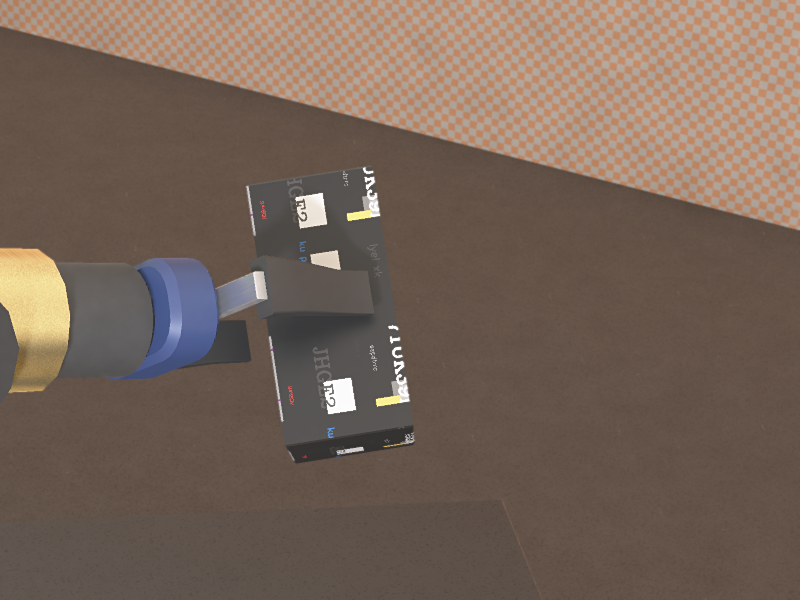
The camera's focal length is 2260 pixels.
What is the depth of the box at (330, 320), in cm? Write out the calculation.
Actual size ≈ 14.0 cm
Opposite edges: (308, 175), (352, 454)
Size in pixels = √((352 − 308)² + (454 − 175)²) = 282 px
Depth = focal length × actual size / size in pixels = 2260 × 14.0 / 282 = 112.2 cm
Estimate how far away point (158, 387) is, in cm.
299.5
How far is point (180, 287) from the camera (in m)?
1.007
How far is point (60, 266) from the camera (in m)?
0.997
